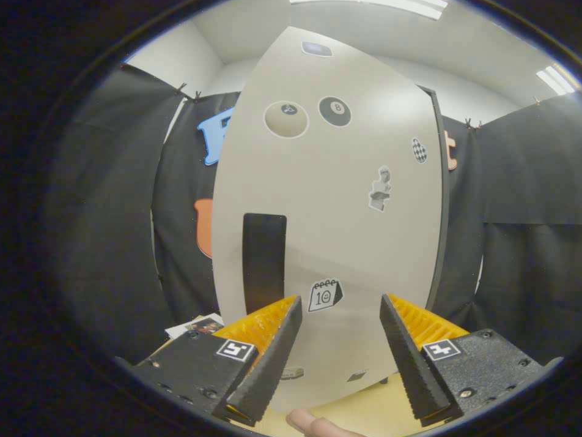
Input: Please tell me the depth of point x=456, y=278 as seen from the camera.
Output: Estimated at 80.0 centimeters.
Input: Between point x=455, y=215 and point x=483, y=221, what's the distance?
Output: About 23.8 centimeters.
Input: Estimate how far from the lens point x=213, y=166 is.
Output: Looks like 87.7 centimeters.
Input: does the camera sit more than 40 centimeters from point x=455, y=215
Output: Yes.
Input: So how far away from us is point x=461, y=322 in this picture?
Output: It's roughly 77.1 centimeters from the lens.
